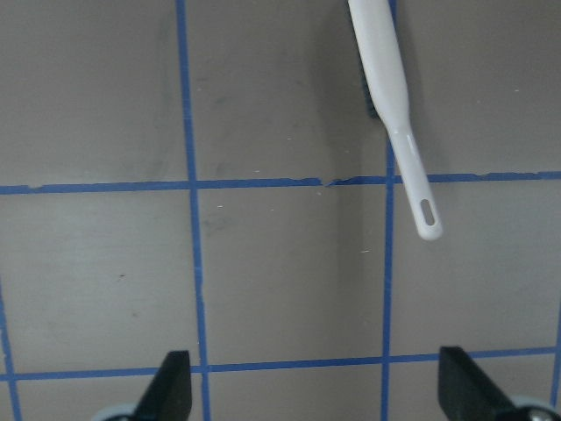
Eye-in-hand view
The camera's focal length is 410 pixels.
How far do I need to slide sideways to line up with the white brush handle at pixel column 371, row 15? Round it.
Estimate: 8 centimeters right.
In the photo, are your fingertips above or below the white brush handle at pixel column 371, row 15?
In the photo, the fingertips are below the white brush handle at pixel column 371, row 15.
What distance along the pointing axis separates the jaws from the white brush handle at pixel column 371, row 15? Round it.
Still 27 centimeters.
